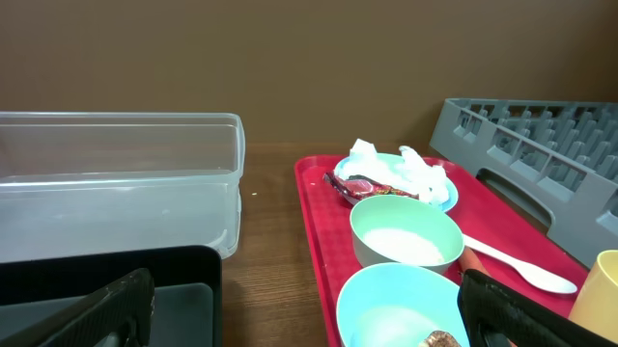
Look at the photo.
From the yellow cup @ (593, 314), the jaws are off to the left as seen in the photo.
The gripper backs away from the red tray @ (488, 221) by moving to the left.
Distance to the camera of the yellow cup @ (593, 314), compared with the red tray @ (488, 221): closer.
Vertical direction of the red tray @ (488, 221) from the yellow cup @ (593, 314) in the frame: up
